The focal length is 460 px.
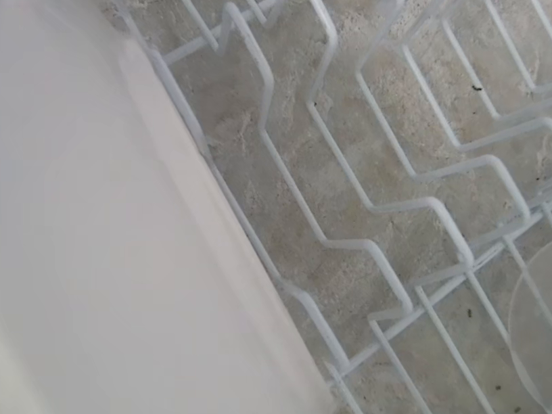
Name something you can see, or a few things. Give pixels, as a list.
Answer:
- plate (36, 234)

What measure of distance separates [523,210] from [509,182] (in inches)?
0.63

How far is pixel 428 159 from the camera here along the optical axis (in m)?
0.230

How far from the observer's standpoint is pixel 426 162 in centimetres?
23.0

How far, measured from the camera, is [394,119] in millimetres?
230

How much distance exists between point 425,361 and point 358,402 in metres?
0.039

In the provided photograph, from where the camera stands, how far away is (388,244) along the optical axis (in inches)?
8.82

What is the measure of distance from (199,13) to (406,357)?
186 millimetres

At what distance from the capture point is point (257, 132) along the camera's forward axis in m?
0.222

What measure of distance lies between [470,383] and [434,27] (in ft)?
0.579

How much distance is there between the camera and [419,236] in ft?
0.741

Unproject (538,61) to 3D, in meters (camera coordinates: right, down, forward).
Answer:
(0.149, -0.077, 0.242)

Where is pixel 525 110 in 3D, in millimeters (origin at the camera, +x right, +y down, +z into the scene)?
(138, -50, 237)

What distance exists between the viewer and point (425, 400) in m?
0.219

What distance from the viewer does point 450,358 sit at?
22.2cm
